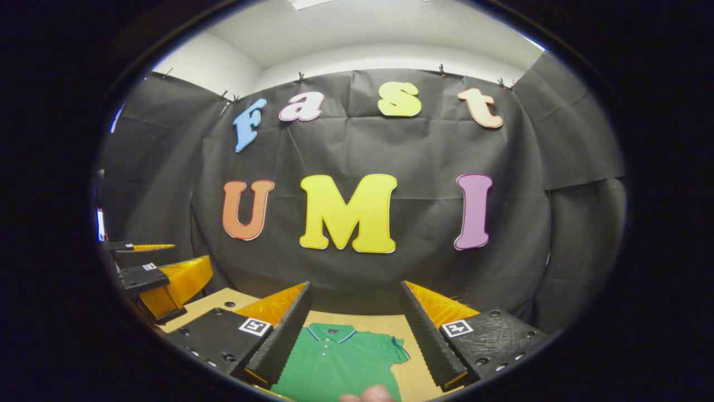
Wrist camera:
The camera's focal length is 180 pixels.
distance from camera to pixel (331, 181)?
around 0.650 metres
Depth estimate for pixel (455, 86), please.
around 0.682 metres
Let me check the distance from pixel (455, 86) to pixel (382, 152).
around 0.709 metres
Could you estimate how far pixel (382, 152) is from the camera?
around 0.663 metres
